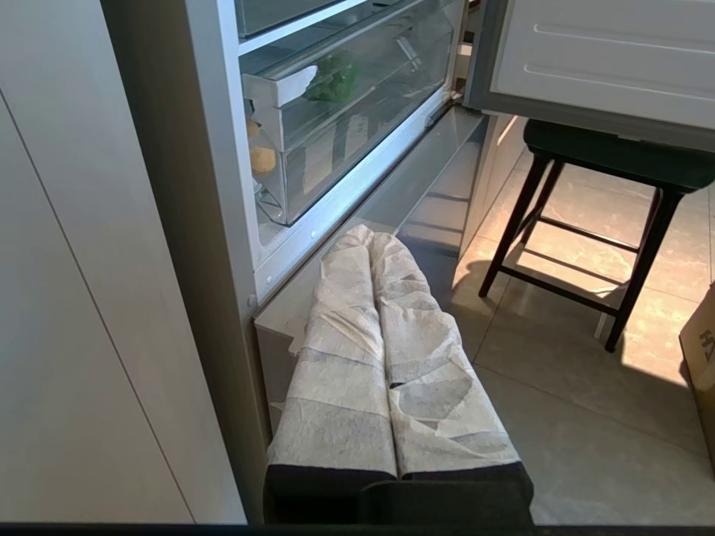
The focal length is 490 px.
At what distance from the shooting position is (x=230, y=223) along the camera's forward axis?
37.2cm

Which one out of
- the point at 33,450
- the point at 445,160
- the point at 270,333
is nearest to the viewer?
the point at 33,450

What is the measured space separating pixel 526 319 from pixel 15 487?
141.9 cm

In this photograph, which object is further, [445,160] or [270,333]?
[445,160]

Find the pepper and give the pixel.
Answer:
[333, 75]

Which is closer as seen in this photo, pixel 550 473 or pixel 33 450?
pixel 33 450

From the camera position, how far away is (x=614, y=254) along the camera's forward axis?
1.719 meters

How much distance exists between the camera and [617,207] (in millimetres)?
1975

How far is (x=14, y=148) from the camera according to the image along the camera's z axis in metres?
0.229

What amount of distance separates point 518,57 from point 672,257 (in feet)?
4.500

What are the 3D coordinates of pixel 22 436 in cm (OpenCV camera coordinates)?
(-21.4, 10.8, 29.0)

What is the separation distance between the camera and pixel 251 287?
1.420ft

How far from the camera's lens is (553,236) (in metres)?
1.794

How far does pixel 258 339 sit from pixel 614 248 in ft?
5.338

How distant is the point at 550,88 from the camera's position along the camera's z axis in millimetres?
708

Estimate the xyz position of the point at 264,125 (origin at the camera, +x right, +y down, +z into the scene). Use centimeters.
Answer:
(-7.5, -11.4, 38.5)

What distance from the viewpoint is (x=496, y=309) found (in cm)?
153.7

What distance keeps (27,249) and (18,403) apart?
0.102 metres
